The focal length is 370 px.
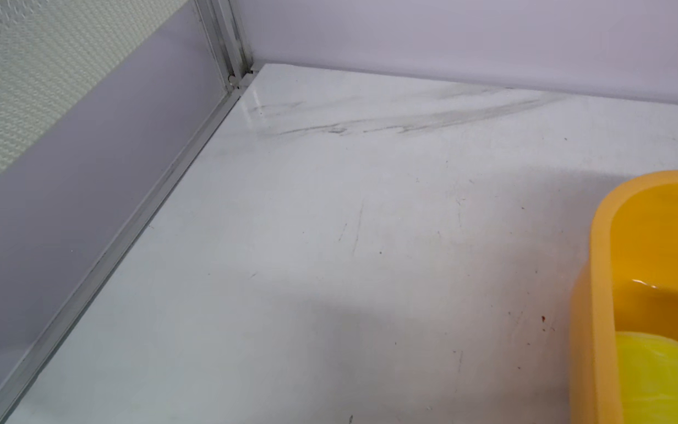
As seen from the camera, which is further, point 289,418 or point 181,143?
point 181,143

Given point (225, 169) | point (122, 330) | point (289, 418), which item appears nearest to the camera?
point (289, 418)

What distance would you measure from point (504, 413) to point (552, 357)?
1.67 inches

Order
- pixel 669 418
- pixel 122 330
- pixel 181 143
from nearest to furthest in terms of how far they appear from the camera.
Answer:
pixel 669 418, pixel 122 330, pixel 181 143

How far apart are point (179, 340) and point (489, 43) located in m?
0.353

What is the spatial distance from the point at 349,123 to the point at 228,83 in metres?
0.167

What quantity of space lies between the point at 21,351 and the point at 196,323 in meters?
0.128

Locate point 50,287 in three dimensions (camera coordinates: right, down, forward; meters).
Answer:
(-0.216, 0.054, 0.270)

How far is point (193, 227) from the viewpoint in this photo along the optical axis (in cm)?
30.3

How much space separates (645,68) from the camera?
331mm

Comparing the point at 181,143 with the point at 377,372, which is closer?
the point at 377,372

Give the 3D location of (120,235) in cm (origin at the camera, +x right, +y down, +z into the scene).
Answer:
(-18.9, 2.0, 31.7)

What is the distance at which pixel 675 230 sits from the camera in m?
0.194

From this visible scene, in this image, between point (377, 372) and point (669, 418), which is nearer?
point (669, 418)

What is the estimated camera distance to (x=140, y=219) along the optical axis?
0.320 m

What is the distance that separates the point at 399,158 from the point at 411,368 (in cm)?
17.0

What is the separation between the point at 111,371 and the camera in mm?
231

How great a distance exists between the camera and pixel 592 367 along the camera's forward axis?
135mm

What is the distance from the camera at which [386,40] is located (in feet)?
1.272

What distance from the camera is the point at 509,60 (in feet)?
1.189

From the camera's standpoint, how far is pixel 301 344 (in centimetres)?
22.6

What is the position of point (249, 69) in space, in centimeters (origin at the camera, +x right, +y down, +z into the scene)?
(-10.6, -15.4, 45.3)

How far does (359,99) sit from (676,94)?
27.9 cm
